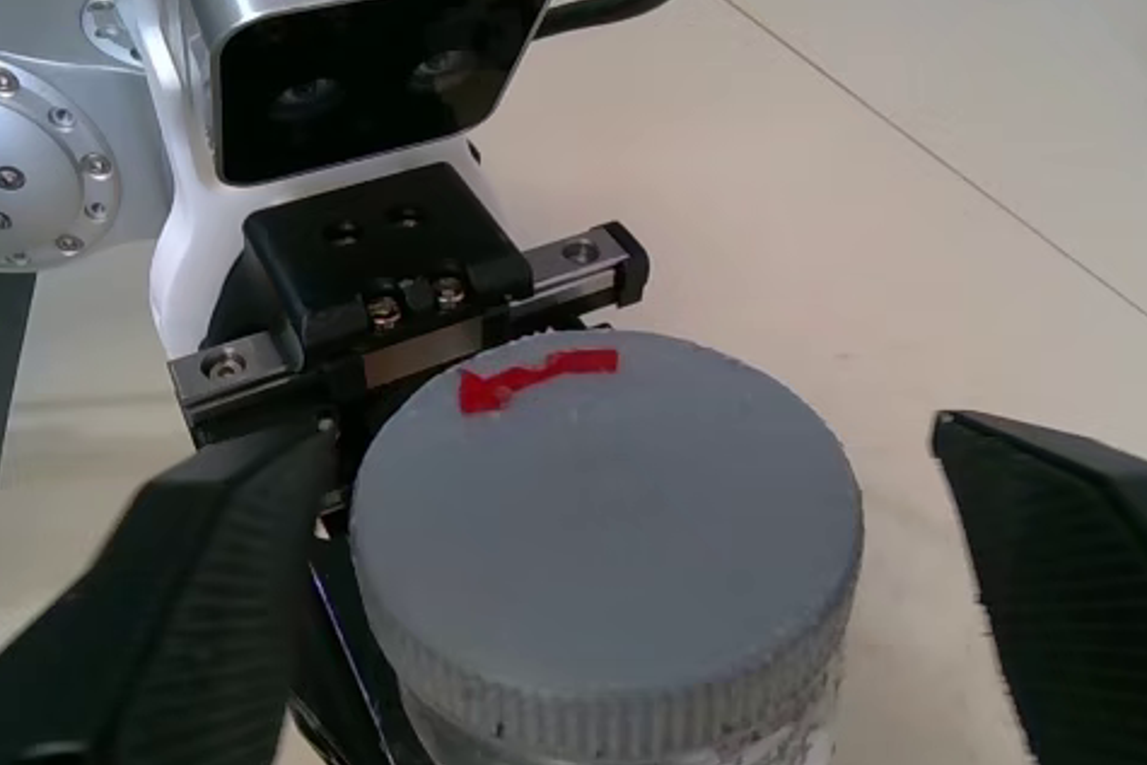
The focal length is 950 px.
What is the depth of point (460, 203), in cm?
15.3
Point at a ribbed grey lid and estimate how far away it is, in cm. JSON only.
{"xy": [607, 565], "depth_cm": 8.3}
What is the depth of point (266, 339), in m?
0.14
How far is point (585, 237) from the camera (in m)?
0.16
